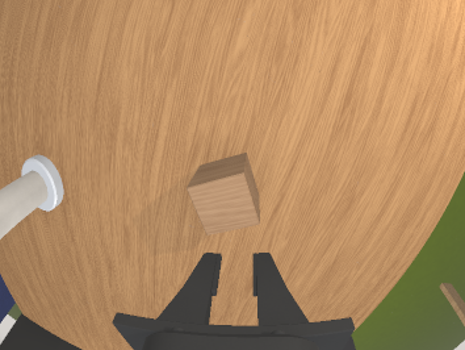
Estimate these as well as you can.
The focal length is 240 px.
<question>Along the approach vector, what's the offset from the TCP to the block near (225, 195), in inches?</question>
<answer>Still 3.8 inches.</answer>
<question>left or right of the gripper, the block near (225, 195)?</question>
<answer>Left for the block near (225, 195).</answer>
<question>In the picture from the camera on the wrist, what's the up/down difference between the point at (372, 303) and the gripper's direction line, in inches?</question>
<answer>That's 11.1 inches down, gripper frame.</answer>
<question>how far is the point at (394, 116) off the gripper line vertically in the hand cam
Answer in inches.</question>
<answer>Shift 2.1 inches up to line up.</answer>
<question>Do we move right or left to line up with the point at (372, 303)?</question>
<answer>From what I can see, right.</answer>
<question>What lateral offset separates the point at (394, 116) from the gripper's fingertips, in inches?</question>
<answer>Estimate: 7.0 inches to the right.</answer>
